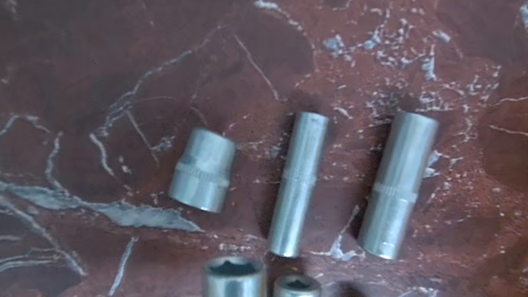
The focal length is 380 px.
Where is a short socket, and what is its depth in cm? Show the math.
Position in the image: (199, 182)
Endpoints: (192, 206), (216, 134)
Size in the image = √((216 - 192)² + (206 - 134)²) = 76 px
Real size ≈ 2.2 cm
Distance = focal length · real size / size in the image = 380 · 2.2 / 76 = 11.0 cm
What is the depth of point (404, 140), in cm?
12.9
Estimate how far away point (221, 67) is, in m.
0.13
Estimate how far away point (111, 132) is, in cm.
13.0
